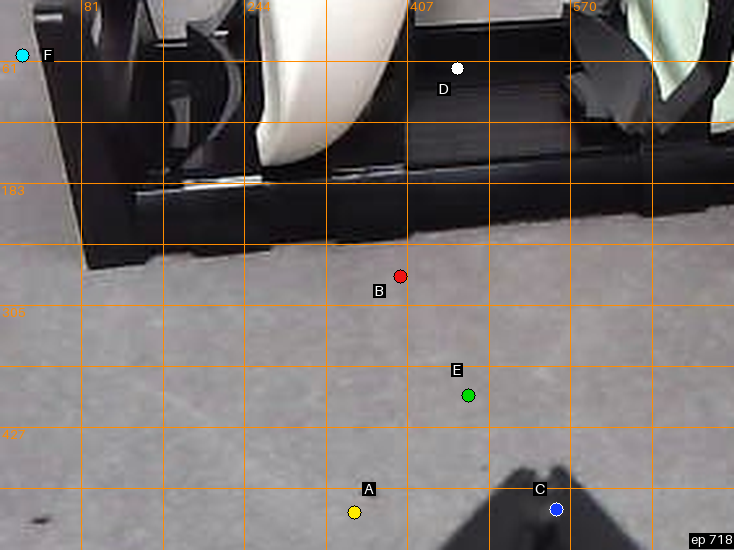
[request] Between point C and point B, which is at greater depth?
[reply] point B
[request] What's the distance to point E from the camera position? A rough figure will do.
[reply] 31 cm
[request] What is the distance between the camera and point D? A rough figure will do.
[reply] 45 cm
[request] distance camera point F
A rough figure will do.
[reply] 48 cm
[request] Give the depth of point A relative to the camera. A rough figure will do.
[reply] 28 cm
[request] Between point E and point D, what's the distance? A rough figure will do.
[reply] 18 cm
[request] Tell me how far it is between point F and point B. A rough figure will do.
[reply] 21 cm
